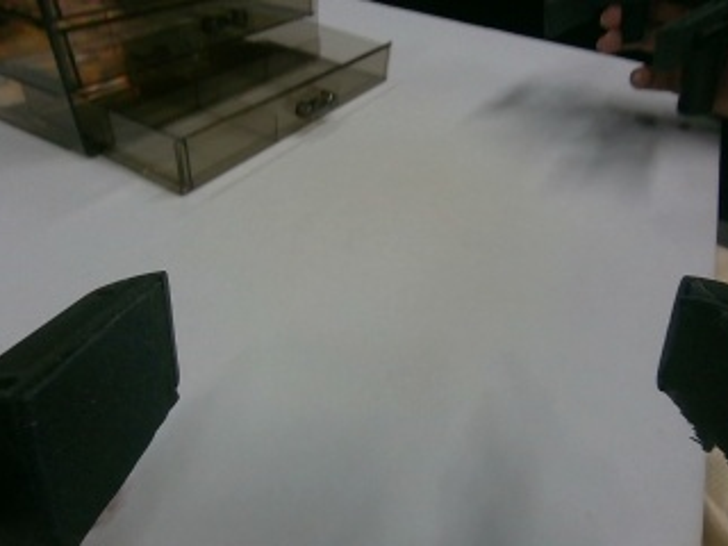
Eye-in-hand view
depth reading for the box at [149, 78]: 29.5 cm
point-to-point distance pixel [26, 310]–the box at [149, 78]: 16.4 cm
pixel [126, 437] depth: 7.3 cm
